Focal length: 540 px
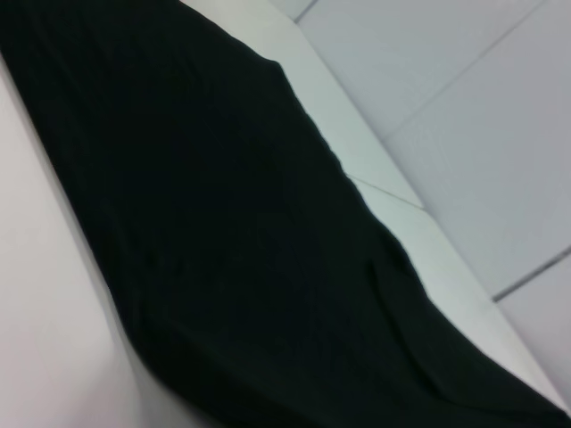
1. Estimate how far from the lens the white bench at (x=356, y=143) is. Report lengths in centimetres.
96.4 cm
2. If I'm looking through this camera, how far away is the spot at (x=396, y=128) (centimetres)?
111.4 cm
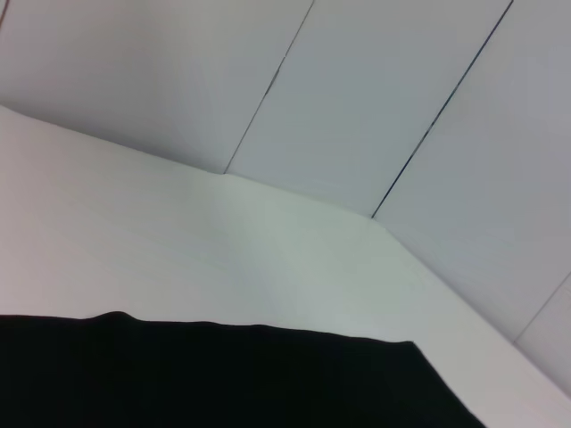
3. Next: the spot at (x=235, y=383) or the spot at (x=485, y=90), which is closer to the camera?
the spot at (x=235, y=383)
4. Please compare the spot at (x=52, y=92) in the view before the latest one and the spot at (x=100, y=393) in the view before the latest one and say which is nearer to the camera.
the spot at (x=100, y=393) in the view before the latest one
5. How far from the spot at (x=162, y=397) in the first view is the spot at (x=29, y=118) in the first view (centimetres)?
18.8 cm
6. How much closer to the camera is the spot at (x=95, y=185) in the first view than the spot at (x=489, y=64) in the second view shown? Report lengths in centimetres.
68.6 cm
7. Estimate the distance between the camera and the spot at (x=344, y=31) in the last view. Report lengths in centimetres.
88.8 cm
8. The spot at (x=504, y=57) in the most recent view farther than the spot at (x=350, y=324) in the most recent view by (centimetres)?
33.5 cm
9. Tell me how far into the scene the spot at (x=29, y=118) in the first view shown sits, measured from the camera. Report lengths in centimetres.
33.4 cm
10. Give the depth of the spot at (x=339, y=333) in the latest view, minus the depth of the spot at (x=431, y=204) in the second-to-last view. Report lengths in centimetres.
-41.2 cm
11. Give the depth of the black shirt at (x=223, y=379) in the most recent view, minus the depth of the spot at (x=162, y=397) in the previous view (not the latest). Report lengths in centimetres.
18.6 cm
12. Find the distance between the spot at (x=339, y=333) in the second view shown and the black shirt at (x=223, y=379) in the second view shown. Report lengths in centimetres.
21.4 cm
